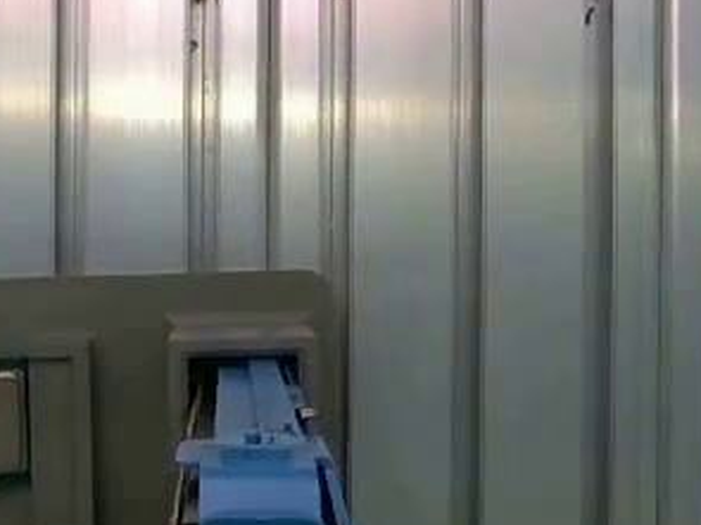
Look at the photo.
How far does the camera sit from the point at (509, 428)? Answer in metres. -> 0.30 metres.
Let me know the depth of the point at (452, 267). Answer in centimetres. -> 29 centimetres.
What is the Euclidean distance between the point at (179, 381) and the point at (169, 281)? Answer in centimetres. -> 4 centimetres.
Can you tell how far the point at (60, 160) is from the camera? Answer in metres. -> 0.28 metres.
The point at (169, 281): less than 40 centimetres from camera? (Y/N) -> Y.
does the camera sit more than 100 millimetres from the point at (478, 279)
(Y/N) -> Y.
